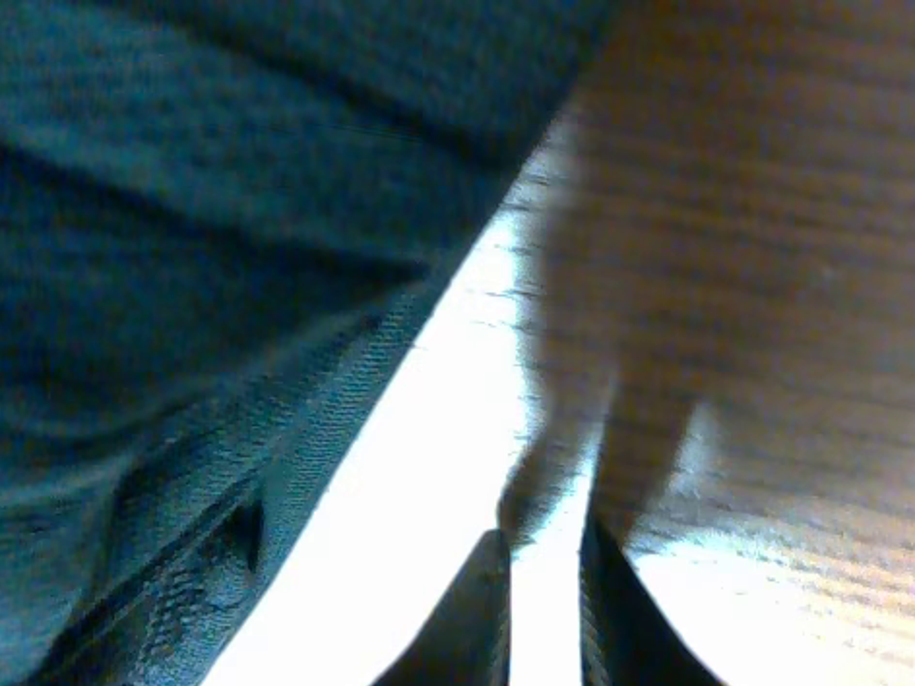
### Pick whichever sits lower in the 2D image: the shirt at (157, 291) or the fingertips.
The fingertips are lower in the 2D image.

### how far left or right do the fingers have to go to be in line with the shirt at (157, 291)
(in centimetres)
5.2 cm left, more or less.

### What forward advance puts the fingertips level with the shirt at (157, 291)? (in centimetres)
Roughly 0.8 cm ahead of the tips.

